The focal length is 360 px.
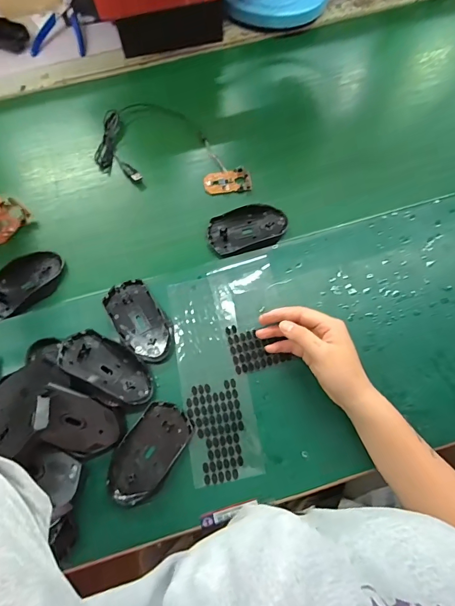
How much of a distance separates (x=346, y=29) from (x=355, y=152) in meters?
0.419

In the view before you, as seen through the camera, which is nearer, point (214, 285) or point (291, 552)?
point (291, 552)

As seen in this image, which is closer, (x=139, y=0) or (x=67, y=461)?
(x=67, y=461)

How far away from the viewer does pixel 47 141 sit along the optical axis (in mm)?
593

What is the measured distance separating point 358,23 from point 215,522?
39.89 inches

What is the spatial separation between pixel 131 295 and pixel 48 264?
0.438 ft

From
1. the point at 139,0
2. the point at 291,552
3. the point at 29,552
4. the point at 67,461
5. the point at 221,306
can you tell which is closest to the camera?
the point at 29,552

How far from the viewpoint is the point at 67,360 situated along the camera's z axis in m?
0.415

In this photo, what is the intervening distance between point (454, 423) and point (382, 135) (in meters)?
1.029

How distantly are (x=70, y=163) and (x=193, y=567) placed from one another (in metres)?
0.564

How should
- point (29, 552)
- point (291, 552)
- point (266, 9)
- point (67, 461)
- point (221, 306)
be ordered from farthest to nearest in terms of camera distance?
point (266, 9), point (221, 306), point (67, 461), point (291, 552), point (29, 552)

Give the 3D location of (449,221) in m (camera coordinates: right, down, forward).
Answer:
(0.316, -0.117, 0.522)

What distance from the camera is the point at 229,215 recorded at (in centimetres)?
52.3

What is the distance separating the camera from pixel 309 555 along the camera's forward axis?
9.85 inches

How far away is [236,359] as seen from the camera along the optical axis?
0.454 m

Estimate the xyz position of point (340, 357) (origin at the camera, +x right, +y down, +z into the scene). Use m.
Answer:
(0.119, 0.058, 0.388)

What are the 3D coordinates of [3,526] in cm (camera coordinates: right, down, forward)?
(-13.1, 13.0, 21.2)

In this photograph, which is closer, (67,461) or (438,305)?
(67,461)

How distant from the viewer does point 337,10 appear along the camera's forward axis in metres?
0.672

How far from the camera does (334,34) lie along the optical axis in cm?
86.5

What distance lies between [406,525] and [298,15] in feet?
2.537

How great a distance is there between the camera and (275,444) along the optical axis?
43.1 cm

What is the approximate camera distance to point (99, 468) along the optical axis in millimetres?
418
